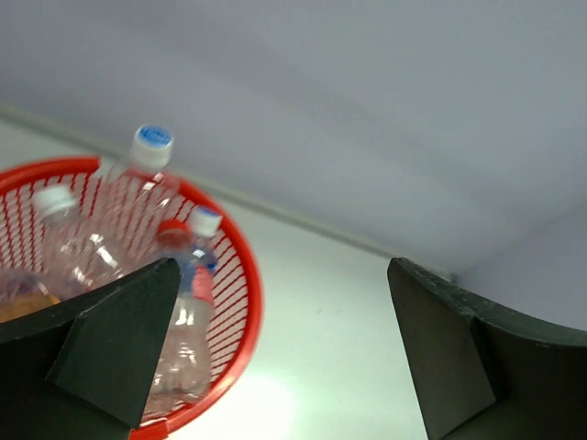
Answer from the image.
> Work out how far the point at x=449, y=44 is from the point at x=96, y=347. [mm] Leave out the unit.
607
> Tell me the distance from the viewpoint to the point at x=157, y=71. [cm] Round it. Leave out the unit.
55
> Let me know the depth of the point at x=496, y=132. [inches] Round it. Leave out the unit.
26
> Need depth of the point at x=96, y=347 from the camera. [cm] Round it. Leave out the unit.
9
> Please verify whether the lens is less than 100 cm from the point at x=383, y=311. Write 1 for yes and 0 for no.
1
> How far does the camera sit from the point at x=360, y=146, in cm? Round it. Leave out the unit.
67
